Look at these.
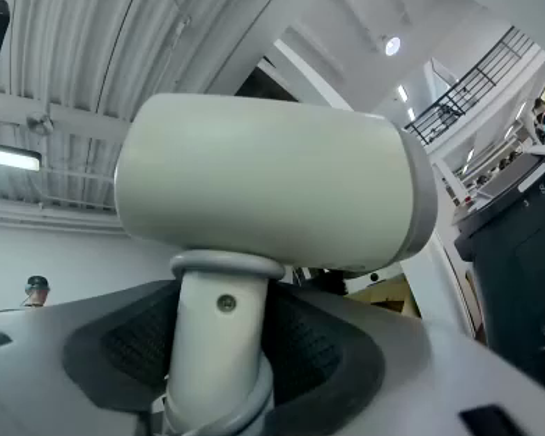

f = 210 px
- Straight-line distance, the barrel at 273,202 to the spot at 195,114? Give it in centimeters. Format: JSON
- {"result_cm": 4.0}
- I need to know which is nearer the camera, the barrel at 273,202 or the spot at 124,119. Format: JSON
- {"result": "barrel at 273,202"}
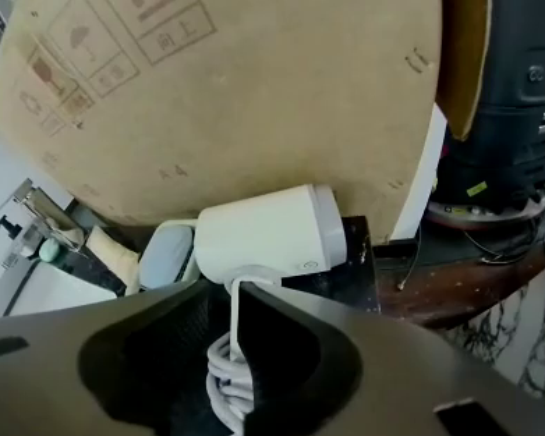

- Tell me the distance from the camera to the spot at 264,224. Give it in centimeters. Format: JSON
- {"result_cm": 15.9}
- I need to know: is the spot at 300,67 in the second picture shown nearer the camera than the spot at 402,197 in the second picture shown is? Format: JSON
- {"result": true}
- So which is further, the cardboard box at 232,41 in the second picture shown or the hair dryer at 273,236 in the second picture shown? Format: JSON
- {"result": "hair dryer"}
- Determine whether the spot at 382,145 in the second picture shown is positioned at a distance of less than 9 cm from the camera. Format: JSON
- {"result": false}
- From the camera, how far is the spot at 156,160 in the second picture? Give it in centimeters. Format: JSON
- {"result_cm": 18.7}
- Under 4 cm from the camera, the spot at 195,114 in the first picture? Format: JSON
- {"result": false}
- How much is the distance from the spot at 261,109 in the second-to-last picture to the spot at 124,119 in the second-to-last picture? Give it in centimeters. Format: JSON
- {"result_cm": 193.0}
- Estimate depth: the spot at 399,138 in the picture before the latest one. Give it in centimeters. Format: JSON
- {"result_cm": 7.6}
